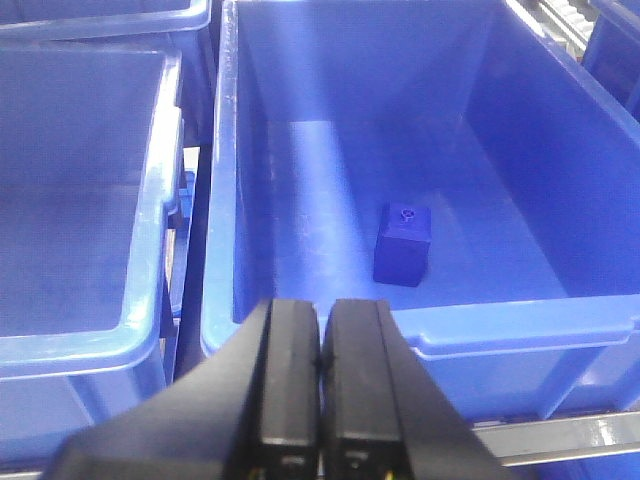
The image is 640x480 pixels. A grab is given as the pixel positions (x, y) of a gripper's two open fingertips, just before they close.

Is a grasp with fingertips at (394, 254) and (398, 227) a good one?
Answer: No

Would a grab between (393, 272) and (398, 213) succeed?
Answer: Yes

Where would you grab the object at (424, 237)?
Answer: [[366, 235], [437, 246]]

